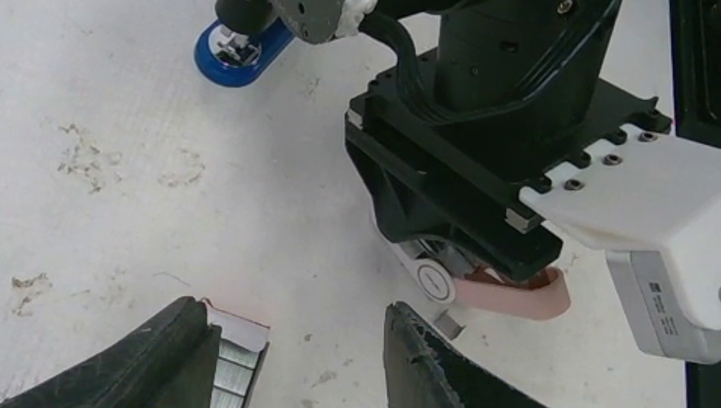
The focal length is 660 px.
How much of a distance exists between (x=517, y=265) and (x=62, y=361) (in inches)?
7.50

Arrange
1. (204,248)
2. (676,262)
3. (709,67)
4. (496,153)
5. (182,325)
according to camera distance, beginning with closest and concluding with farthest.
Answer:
1. (182,325)
2. (676,262)
3. (496,153)
4. (204,248)
5. (709,67)

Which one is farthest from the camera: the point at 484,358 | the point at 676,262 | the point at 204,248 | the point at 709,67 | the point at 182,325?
the point at 709,67

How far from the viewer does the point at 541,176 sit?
0.734 feet

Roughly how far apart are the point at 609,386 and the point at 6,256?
0.313m

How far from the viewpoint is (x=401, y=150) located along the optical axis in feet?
0.866

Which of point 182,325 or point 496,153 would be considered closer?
point 182,325

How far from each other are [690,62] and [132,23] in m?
0.391

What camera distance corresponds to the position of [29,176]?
0.966 ft

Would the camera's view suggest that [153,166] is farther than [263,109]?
No

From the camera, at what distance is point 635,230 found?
193 millimetres

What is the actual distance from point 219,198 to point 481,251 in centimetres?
13.8

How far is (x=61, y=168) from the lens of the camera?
0.988 ft

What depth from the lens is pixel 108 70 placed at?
33.1 centimetres

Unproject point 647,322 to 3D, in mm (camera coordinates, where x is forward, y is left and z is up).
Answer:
(203, -87, -36)

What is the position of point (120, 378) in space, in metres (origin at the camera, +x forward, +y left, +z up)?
(0.091, 0.035, -0.025)

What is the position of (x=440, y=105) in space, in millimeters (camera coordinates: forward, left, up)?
(246, -29, 36)

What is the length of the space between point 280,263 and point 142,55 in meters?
0.133

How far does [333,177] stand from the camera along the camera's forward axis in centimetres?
35.2

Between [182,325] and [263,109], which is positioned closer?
[182,325]

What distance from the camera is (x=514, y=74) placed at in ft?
0.711

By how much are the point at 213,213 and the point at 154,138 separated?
0.161 feet

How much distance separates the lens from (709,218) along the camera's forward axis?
7.49 inches
